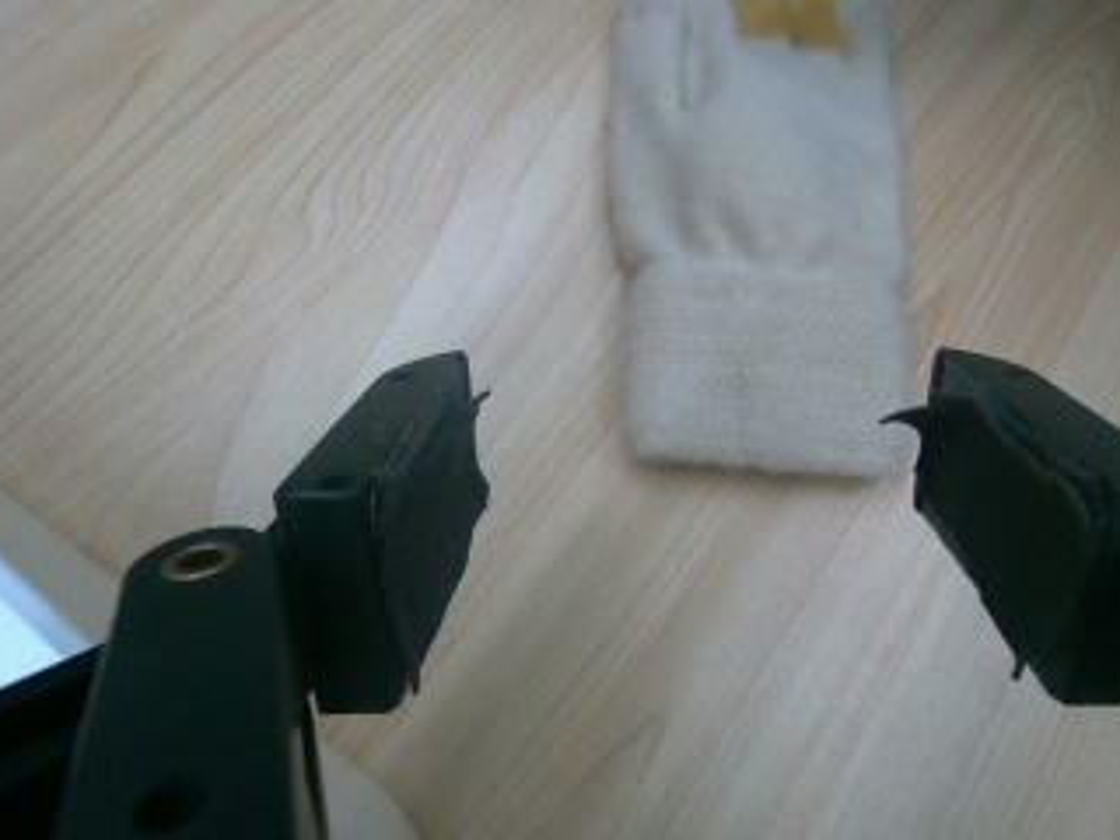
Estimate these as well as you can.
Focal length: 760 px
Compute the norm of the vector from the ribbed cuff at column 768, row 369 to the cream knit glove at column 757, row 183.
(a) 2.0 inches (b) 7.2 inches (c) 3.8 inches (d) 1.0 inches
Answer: (a)
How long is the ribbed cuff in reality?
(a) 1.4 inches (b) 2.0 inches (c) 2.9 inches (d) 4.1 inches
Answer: (c)
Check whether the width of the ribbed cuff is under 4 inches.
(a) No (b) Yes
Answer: (b)
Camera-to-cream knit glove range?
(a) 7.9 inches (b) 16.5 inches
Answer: (a)
